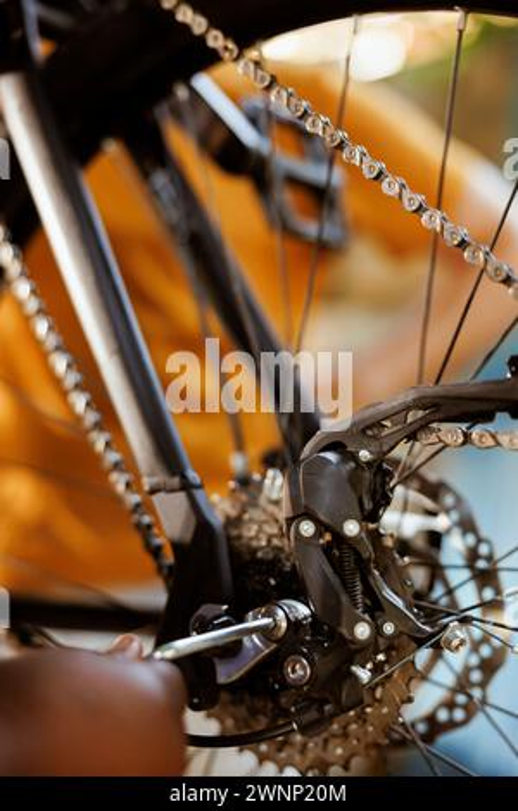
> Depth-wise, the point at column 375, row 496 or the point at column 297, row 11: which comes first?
the point at column 375, row 496
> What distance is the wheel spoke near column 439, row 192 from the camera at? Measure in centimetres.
about 96.7cm
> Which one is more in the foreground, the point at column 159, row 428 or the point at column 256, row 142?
the point at column 159, row 428
